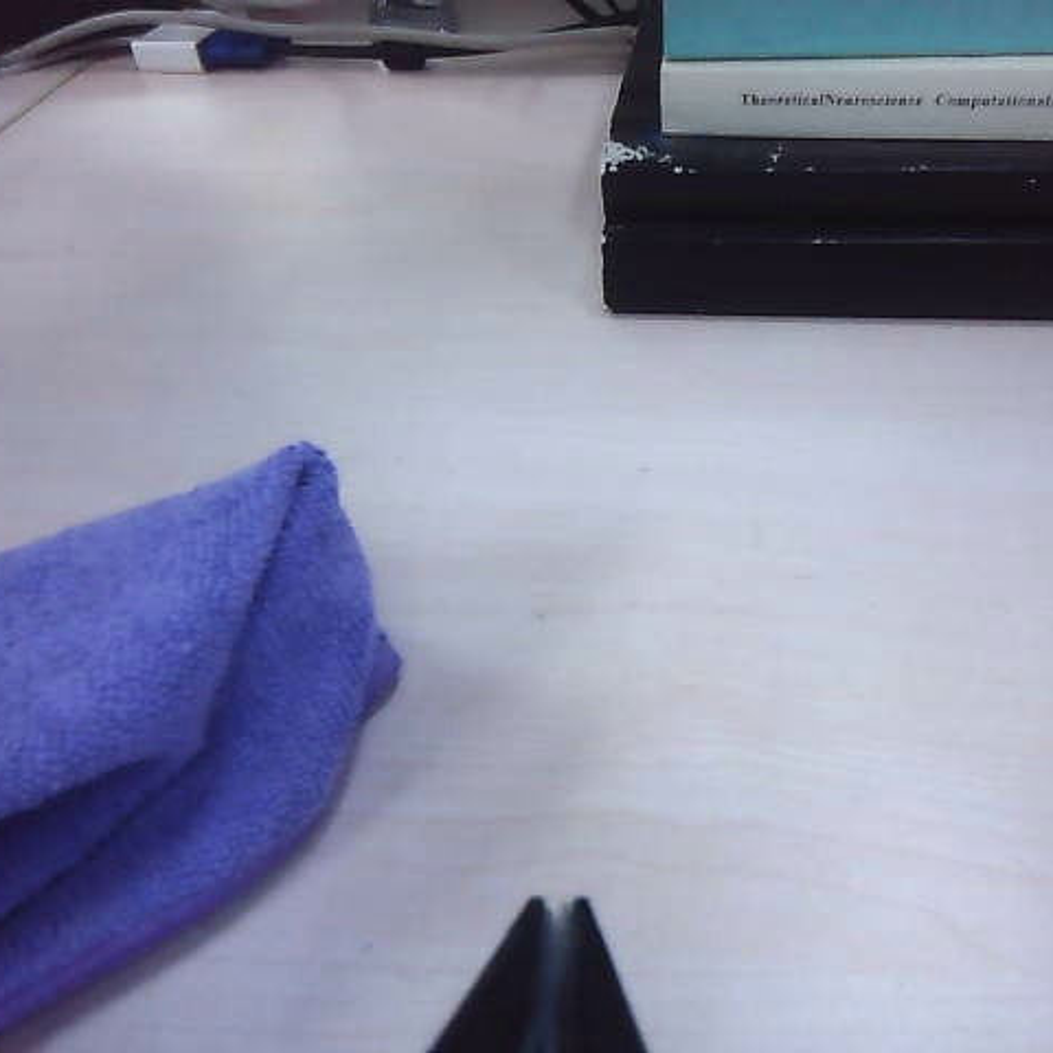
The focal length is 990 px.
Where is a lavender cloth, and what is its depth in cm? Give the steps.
Pixel: (165, 670)
Edge pixels: (53, 538), (192, 919)
Size in the image = √((192 − 53)² + (919 − 538)²) = 406 px
Real size ≈ 7.7 cm
Depth = focal length × real size ÷ size in the image = 990 × 7.7 ÷ 406 = 18.8 cm
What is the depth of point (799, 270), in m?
0.334
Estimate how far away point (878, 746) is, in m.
0.218
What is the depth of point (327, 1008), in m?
0.182
